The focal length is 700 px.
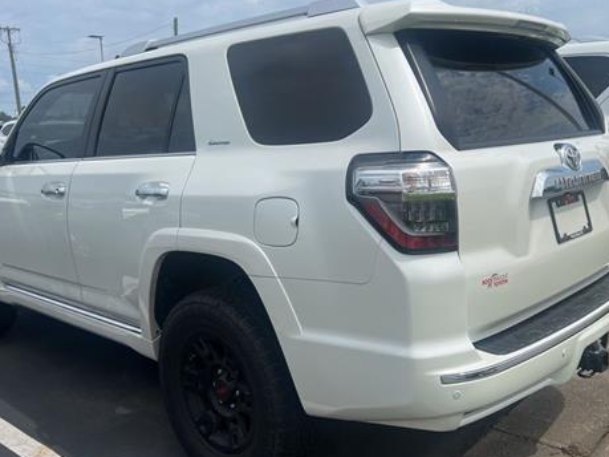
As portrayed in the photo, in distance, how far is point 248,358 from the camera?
8.91 feet

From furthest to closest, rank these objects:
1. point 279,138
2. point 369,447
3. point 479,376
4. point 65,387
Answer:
point 65,387
point 369,447
point 279,138
point 479,376

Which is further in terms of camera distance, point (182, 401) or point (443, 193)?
point (182, 401)

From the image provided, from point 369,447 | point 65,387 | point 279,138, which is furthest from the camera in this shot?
point 65,387

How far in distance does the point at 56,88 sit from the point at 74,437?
2067 mm

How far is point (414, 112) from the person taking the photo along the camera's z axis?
7.90ft

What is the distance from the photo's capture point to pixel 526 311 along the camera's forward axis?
2678 mm

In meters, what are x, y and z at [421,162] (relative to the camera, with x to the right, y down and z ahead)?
(0.39, -0.22, 2.34)

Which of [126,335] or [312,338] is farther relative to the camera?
[126,335]

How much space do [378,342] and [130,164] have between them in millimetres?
1677

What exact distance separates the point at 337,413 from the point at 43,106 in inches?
116

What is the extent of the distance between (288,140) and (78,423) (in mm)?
2056

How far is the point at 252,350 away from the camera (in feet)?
8.83

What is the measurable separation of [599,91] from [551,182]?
2.67 m

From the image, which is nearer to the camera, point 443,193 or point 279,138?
point 443,193

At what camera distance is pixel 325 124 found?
2.61 metres

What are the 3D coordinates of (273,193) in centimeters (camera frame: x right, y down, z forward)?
(-11, -13, 261)

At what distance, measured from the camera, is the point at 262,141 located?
281 cm

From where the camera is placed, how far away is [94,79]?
3926mm

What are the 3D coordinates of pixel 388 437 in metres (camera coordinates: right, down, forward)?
(0.40, 1.00, 3.41)

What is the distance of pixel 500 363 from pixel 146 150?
195cm

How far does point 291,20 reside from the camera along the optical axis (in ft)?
9.54

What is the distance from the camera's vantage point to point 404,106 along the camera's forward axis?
2.41 m
